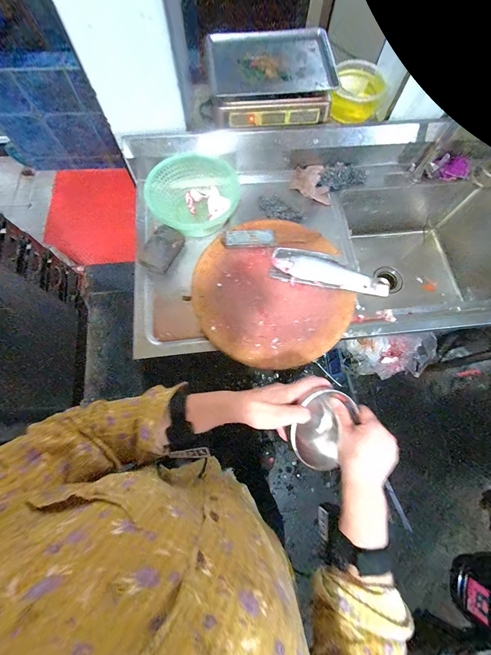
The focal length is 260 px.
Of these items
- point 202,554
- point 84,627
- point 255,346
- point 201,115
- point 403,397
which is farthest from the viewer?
point 403,397

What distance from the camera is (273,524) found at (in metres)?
0.424

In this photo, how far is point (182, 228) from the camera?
69.6 centimetres

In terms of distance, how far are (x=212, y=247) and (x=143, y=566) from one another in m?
0.636

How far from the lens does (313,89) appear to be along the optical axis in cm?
71.2

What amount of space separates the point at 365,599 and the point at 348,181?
950 millimetres

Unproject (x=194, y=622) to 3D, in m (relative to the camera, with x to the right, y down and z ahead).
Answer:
(-0.033, 0.189, 0.167)

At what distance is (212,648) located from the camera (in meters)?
0.160

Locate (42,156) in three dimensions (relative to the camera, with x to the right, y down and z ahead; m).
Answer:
(-1.441, -1.217, 1.846)

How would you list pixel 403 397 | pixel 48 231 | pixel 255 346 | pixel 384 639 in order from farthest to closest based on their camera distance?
pixel 48 231, pixel 403 397, pixel 255 346, pixel 384 639

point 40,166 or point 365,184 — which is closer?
point 365,184

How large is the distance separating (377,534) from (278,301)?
0.477 meters

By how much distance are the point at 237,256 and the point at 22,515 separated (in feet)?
2.014

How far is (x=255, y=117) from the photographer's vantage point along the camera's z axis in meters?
0.720

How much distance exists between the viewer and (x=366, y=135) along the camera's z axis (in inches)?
30.03

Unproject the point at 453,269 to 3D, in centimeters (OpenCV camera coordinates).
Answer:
(82.2, -22.9, 102.9)

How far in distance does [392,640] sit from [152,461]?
0.332m

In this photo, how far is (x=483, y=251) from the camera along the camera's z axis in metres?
0.952

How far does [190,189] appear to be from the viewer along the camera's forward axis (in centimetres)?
78.1

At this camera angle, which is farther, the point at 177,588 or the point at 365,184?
the point at 365,184

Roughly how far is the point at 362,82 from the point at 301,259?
69.1 cm

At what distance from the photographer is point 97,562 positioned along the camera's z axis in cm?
17.5

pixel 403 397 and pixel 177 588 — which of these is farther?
pixel 403 397
